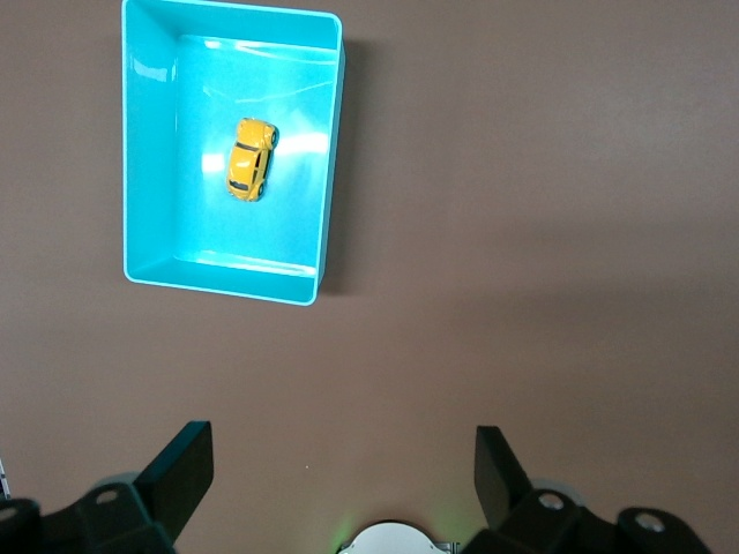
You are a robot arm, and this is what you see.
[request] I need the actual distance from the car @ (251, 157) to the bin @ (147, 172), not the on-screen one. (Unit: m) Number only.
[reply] 0.128
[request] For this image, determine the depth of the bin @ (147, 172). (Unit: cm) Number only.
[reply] 55.2
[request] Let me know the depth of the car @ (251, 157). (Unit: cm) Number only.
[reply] 56.8
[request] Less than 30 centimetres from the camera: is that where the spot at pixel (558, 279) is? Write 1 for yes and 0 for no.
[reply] 0
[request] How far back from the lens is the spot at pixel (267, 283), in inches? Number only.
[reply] 22.9
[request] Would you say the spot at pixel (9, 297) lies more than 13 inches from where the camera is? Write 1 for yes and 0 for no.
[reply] 1
